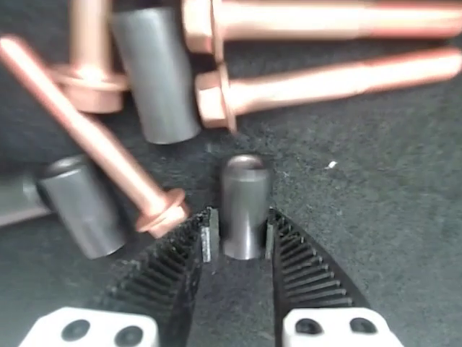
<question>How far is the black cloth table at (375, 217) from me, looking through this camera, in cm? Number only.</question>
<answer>13.4</answer>
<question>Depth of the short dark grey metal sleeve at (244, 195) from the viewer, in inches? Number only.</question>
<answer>4.5</answer>
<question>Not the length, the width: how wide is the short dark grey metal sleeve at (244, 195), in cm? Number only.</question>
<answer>1.8</answer>
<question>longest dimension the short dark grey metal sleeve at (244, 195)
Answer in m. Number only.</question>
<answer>0.040</answer>
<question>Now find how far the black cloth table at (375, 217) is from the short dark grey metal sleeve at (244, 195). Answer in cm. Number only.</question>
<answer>5.9</answer>
